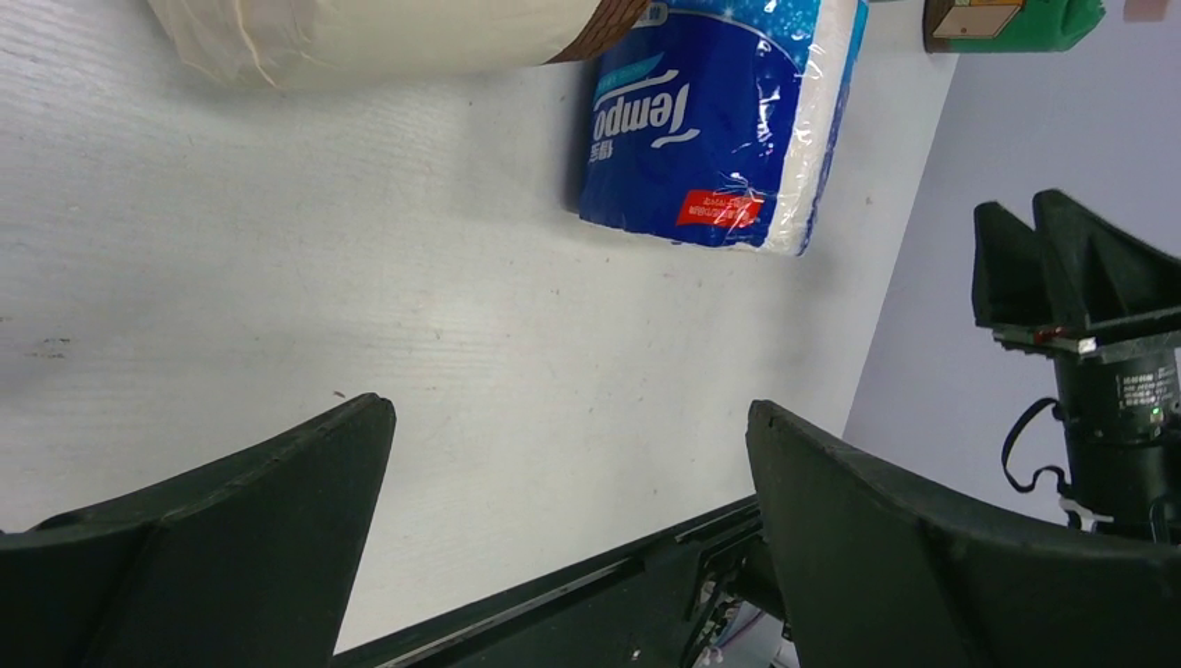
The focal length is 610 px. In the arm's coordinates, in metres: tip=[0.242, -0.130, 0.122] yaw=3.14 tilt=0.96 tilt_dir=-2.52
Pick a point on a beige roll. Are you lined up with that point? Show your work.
Beige roll: pixel (293, 45)
Where the gripper would land if it went straight down: (336, 309)
Error right in the image ~ -0.036 m
Error up in the image ~ 0.082 m
Image right, in the arm's axes = (cos(yaw), sin(yaw)) = (cos(3.14), sin(3.14)) = (-1.000, 0.002)
Image up, in the arm's axes = (-sin(yaw), cos(yaw)) = (-0.002, -1.000)
Move = error right * image right + error up * image up = -0.036 * (-1.000, 0.002) + 0.082 * (-0.002, -1.000) = (0.036, -0.082) m
Target = tip + move = (0.242, -0.130) + (0.036, -0.082) = (0.278, -0.212) m
Distance to move = sqrt(0.036**2 + (-0.082)**2) = 0.090 m
Lined up (within 0.02 m)? 0.090 >= 0.02, so no
